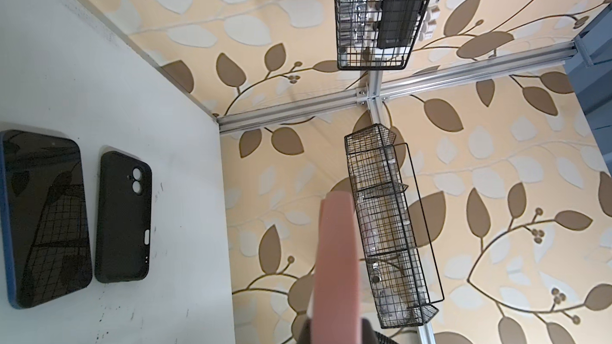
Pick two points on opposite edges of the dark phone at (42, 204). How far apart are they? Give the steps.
Real size ≈ 14.8 cm
Opposite edges: (36, 133), (51, 299)
Apparent size = √((51 - 36)² + (299 - 133)²) = 167 px
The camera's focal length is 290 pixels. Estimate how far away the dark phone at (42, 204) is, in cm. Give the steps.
Depth = focal length · real size / apparent size = 290 · 14.8 / 167 = 25.7 cm
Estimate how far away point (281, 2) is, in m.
0.473
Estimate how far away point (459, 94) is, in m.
0.777
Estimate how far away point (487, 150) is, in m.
0.735
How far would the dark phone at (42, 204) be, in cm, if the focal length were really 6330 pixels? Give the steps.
Depth = focal length · real size / apparent size = 6330 · 14.8 / 167 = 561.0 cm
